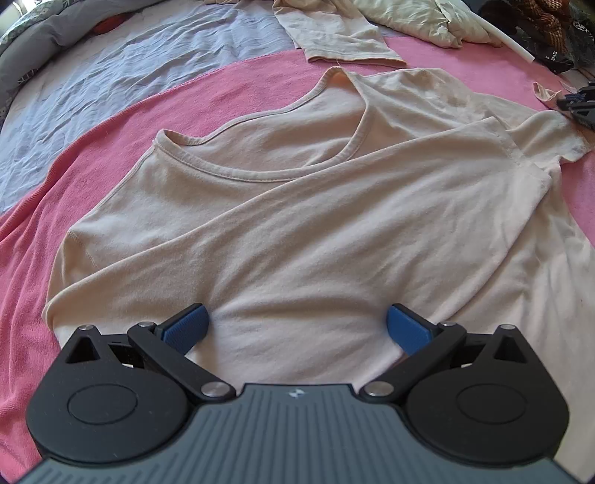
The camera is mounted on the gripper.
Relative to the camera, the beige long-sleeved shirt at (x=297, y=208) sits at a depth of 15.6 centimeters.
The camera depth at the pink blanket at (x=93, y=156) is 19.8 centimeters.
The spot at pixel (x=280, y=267) lies at roughly 14.0 centimeters from the camera.
The camera depth at the spot at pixel (x=451, y=233) is 14.9 centimeters.
